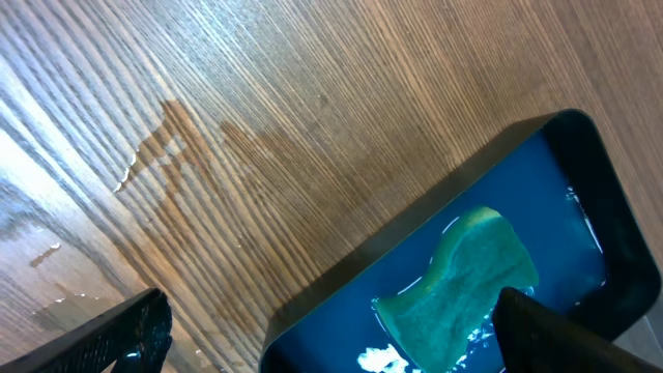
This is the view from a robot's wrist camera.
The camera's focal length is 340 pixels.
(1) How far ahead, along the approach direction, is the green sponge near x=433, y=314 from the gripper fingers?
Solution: 0.100 m
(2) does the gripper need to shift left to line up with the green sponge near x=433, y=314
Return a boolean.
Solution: false
